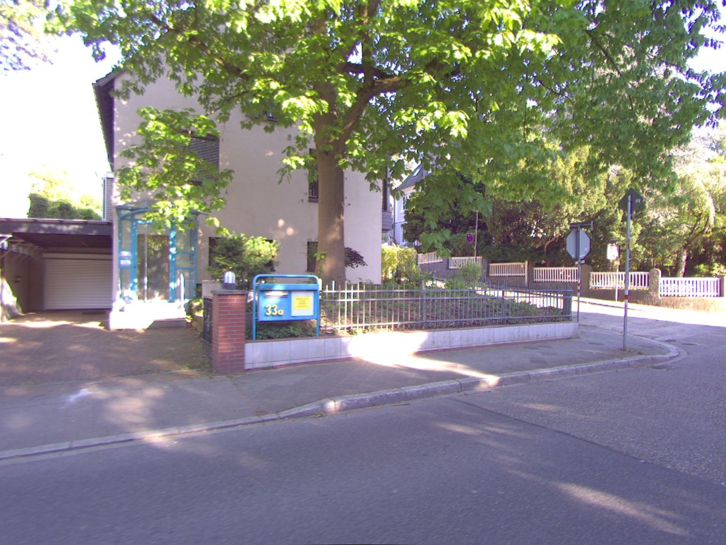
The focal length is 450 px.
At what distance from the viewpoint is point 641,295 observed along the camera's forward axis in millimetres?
21581

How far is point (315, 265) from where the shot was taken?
10.1 m

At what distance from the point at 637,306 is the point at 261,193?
16971mm

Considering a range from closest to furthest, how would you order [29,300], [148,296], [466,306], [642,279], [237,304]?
1. [237,304]
2. [466,306]
3. [148,296]
4. [29,300]
5. [642,279]

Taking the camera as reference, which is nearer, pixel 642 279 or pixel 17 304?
pixel 17 304

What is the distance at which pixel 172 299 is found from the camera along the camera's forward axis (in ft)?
39.5

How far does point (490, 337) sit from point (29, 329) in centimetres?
1023

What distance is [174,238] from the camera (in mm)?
14029

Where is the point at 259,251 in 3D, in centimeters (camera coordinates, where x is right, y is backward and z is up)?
(-176, -760, 34)

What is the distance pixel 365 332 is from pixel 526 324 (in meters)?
4.23

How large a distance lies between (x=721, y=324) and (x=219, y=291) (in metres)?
15.4

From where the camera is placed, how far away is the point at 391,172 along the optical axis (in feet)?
31.7

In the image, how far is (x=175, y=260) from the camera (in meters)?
14.1

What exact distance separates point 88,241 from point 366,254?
1166cm

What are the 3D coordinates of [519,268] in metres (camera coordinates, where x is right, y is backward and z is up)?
(9.54, -27.24, 0.25)

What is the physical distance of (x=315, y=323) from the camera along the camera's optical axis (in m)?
7.73

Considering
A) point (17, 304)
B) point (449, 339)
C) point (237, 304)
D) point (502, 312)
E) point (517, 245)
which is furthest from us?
point (517, 245)

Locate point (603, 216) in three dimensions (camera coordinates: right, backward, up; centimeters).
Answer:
(1220, -2268, 273)

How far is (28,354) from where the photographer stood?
24.6ft

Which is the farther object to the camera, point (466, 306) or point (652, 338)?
point (652, 338)

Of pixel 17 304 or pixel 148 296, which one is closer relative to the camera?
pixel 148 296

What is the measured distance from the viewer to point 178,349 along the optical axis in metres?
8.20

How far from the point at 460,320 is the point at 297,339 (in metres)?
3.86
